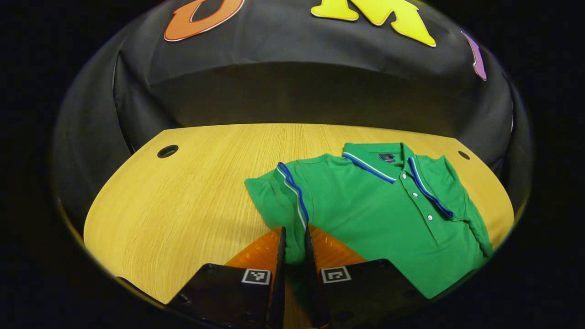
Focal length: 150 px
### Can you estimate how far the striped sleeve located at [285, 196] is from pixel [318, 90]? Roughly is fine.
Around 24 cm, point to point.

### Depth of pixel [348, 72] from the viewer? Roughly is fine.
Pixel [348, 72] sits about 22 cm away.

### Depth of the striped sleeve located at [285, 196] from the viewer? Roughly is fine.
Its depth is about 16 cm.

### Distance of pixel [403, 140] relative to pixel [316, 167]? Roughly is fine.
Looks like 28 cm.

### If I drew a straight line from pixel [337, 260] to pixel [348, 72], how long would it be? Roughly is fine.
The distance is about 33 cm.

### For this image, determine the depth of pixel [337, 260]. Roughly is fine.
8 cm from the camera.

### How far does the camera sit from pixel [237, 131]? Roughly is fine.
About 27 cm.

